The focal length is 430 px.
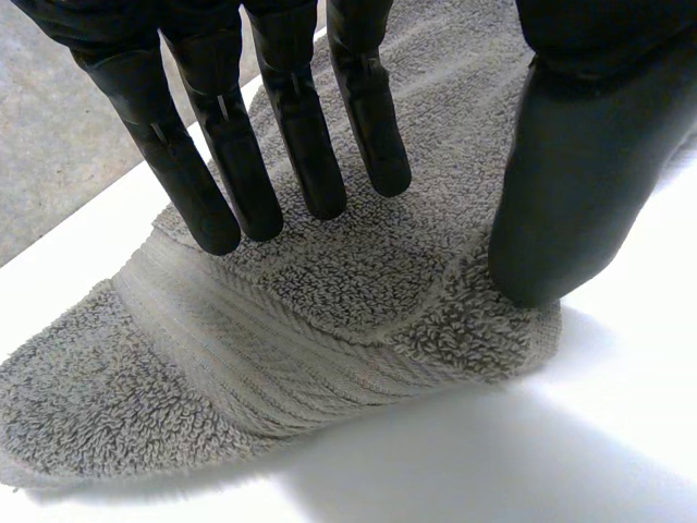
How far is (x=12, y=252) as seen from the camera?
535 millimetres

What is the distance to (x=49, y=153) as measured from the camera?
1.766 ft

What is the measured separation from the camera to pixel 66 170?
554mm

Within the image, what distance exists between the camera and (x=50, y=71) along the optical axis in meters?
0.522

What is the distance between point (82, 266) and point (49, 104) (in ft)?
0.806

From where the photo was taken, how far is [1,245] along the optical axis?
1.732 ft

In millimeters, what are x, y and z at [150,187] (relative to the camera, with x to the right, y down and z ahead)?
(-240, -93, 513)

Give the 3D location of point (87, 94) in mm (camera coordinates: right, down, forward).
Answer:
(-340, -222, 549)

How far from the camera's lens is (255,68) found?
2.208ft

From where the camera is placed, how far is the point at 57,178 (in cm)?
54.9

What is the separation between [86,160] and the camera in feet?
1.853

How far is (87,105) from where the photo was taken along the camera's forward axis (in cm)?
55.2

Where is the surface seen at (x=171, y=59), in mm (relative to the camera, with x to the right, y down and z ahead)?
(-252, -292, 601)

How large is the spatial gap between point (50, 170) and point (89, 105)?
9.9cm
